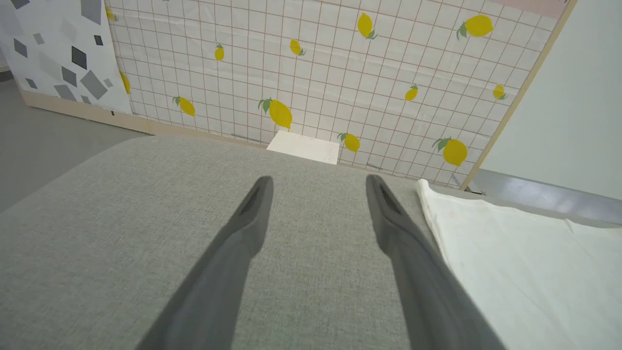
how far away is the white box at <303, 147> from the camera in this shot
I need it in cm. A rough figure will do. 79 centimetres or so.
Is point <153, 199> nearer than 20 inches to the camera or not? yes
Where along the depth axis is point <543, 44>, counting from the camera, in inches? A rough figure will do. Point <543, 44> sits about 23 inches away.
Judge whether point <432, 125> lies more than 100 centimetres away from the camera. no
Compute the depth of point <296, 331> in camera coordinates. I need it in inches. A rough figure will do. 6 inches.
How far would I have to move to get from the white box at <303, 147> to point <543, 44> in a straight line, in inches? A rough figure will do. ~28 inches
